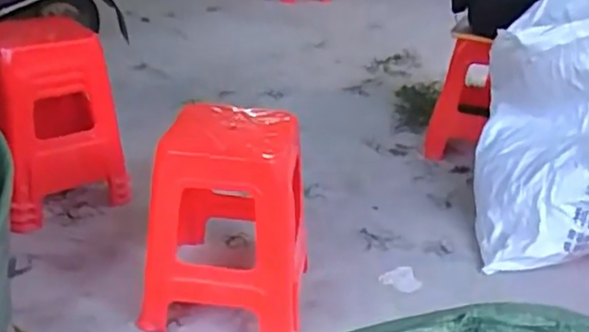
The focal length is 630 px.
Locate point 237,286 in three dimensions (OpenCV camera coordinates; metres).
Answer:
(-0.133, 0.279, 1.443)

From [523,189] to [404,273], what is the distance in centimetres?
46.2

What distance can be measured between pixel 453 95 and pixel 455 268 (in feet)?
3.268

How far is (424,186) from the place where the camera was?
2456 millimetres

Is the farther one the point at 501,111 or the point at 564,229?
the point at 501,111

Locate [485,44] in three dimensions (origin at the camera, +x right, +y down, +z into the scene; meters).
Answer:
(0.726, -0.461, 2.424)

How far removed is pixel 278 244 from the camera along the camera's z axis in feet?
4.913

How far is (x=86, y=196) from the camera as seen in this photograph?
210.7cm

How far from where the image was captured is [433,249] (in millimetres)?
2017

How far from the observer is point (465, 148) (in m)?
2.533

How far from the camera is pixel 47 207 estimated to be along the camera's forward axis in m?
2.056

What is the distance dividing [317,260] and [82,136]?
856 millimetres

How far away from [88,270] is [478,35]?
66.11 inches

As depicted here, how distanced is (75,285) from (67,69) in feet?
2.122

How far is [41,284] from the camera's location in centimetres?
174.6

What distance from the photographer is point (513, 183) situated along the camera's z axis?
2.017m

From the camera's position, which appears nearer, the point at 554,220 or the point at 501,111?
the point at 554,220

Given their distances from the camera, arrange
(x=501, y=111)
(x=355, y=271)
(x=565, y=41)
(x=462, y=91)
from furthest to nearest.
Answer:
(x=462, y=91), (x=501, y=111), (x=355, y=271), (x=565, y=41)

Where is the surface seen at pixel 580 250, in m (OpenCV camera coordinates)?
(0.849, 0.251, 1.895)

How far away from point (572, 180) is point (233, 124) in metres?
1.044

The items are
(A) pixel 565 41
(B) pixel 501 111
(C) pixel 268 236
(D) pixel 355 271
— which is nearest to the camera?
(C) pixel 268 236

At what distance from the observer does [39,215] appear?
1.936 metres
